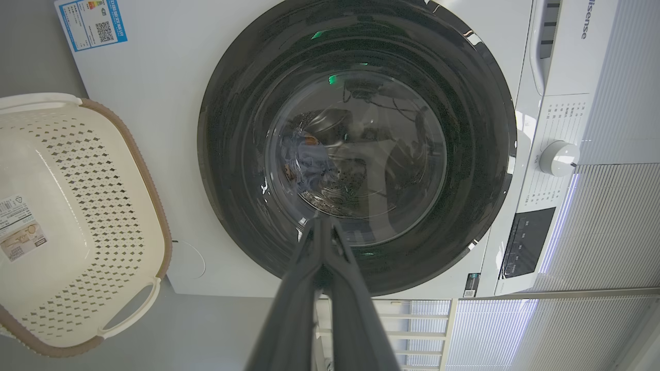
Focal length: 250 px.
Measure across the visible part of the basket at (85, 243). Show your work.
True size ≈ 29.6 cm
Endpoints: (85, 99), (85, 351)
Size in the image = 351 - 99 = 252 px
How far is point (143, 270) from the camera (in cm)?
38.4
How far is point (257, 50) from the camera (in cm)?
31.1
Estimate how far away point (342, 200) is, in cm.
43.9
